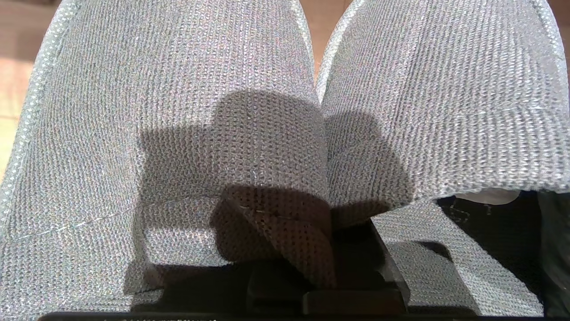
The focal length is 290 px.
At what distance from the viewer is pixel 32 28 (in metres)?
0.593

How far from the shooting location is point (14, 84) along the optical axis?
0.586 m

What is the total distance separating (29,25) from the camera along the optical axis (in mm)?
594
